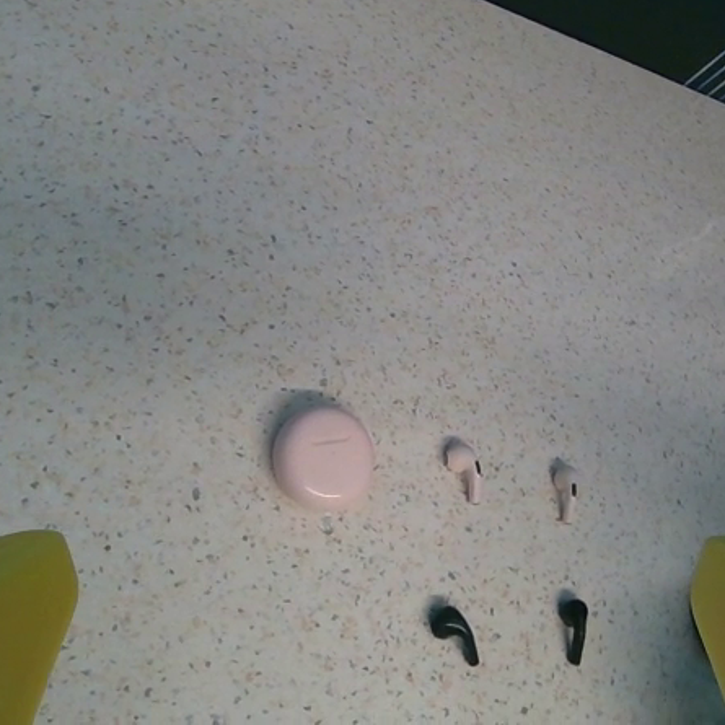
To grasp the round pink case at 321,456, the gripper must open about 5.0 centimetres.
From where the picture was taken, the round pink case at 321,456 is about 29.4 centimetres away.
